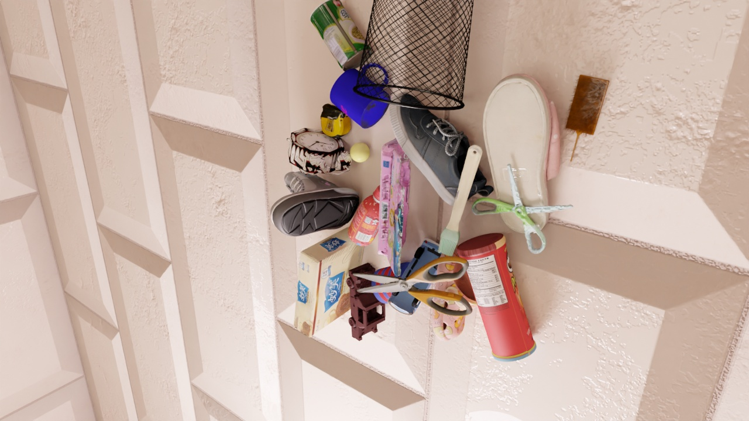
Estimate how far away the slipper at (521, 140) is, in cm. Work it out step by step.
Opposite edges: (525, 74), (525, 206)
True size across the line of sight ≈ 21.0 cm
Size in the image = 206 - 74 = 132 px
Focal length ≈ 540 px
Distance = focal length * true size / size in the image = 540 * 21.0 / 132 = 85.9 cm
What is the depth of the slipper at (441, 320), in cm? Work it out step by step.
Opposite edges: (453, 263), (446, 340)
True size across the line of sight ≈ 14.6 cm
Size in the image = sqrt((453 - 446)^2 + (340 - 263)^2) = 77 px
Distance = focal length * true size / size in the image = 540 * 14.6 / 77 = 102.4 cm
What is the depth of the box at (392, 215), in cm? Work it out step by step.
Opposite edges: (396, 140), (390, 266)
True size across the line of sight ≈ 23.6 cm
Size in the image = sqrt((396 - 390)^2 + (266 - 140)^2) = 126 px
Distance = focal length * true size / size in the image = 540 * 23.6 / 126 = 101.1 cm
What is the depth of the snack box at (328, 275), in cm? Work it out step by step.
Opposite edges: (346, 228), (308, 336)
True size across the line of sight ≈ 25.1 cm
Size in the image = sqrt((346 - 308)^2 + (336 - 228)^2) = 114 px
Distance = focal length * true size / size in the image = 540 * 25.1 / 114 = 118.9 cm
